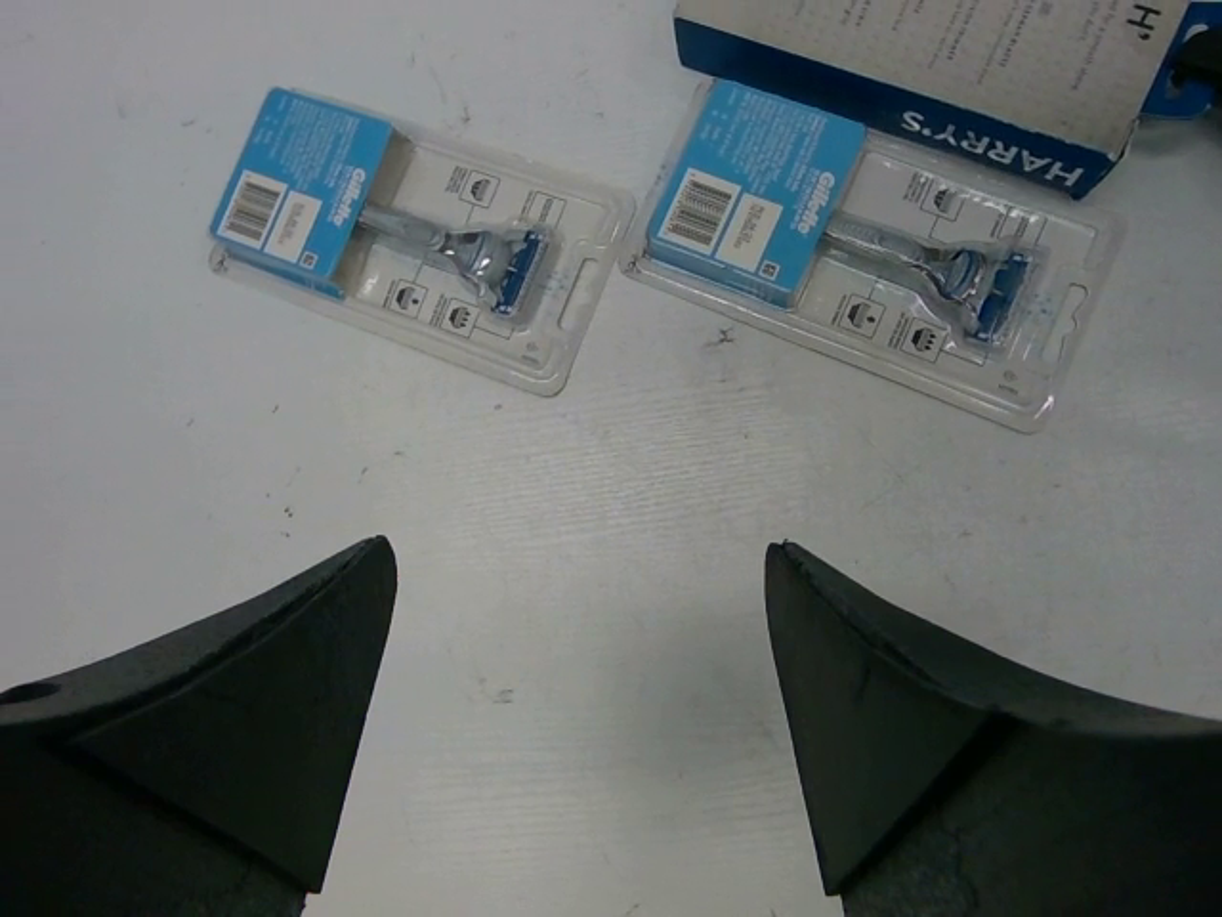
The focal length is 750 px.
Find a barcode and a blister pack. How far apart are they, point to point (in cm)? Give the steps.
Barcode: pixel (697, 214), depth ≈ 32.1 cm
Blister pack: pixel (468, 253), depth ≈ 34.2 cm
Gap in the image plane ≈ 10.3 cm
Depth gap = 34.2 - 32.1 = 2.1 cm
Total distance = sqrt(gap in the image plane^2 + depth gap^2) = sqrt(10.3^2 + 2.1^2) = 10.5 cm
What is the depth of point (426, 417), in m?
0.351
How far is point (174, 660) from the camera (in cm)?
8.5
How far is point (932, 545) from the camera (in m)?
0.315
